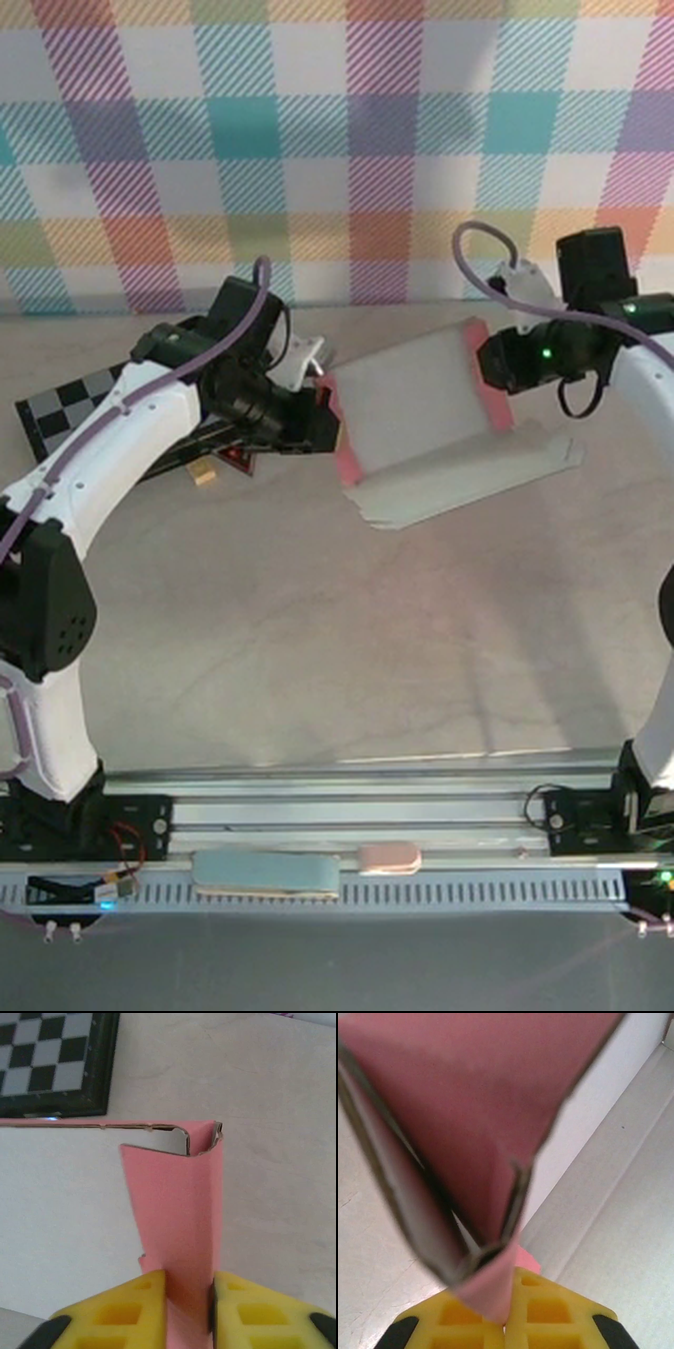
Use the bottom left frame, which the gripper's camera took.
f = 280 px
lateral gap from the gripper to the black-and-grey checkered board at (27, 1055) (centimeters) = 22 left
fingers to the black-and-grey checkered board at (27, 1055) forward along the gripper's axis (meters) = 0.35
